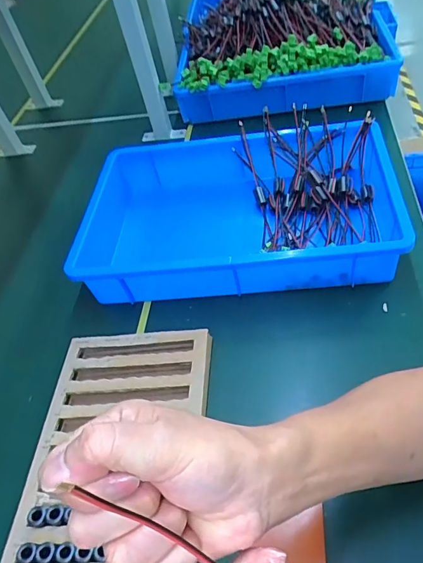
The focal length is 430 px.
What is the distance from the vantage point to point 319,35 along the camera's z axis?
0.757 meters

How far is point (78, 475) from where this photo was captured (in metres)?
0.185

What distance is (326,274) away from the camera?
528 millimetres

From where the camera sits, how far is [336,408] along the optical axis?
0.295m

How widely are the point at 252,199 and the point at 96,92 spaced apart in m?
0.597

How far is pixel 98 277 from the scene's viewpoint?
550mm

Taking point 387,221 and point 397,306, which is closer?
point 397,306

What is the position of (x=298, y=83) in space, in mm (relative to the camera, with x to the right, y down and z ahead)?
(156, -346, 777)

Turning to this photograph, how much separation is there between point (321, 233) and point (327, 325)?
0.510ft

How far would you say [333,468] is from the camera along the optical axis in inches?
10.26

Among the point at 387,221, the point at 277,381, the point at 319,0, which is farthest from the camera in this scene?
the point at 319,0

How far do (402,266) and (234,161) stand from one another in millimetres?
316

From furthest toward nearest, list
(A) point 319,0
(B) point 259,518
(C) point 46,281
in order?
(A) point 319,0 → (C) point 46,281 → (B) point 259,518

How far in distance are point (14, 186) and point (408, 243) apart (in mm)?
709

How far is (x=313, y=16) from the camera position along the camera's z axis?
770 mm

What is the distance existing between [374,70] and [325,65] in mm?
91

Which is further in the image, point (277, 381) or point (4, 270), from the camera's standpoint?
point (4, 270)

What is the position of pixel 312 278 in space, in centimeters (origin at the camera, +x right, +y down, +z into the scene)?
(12.9, -0.3, 54.0)

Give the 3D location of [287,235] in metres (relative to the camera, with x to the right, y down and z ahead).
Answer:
(0.109, -0.064, 0.613)

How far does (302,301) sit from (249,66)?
1.453 feet

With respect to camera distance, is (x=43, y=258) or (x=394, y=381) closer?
(x=394, y=381)

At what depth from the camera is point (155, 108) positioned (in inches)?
32.19

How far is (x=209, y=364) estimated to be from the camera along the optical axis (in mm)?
511
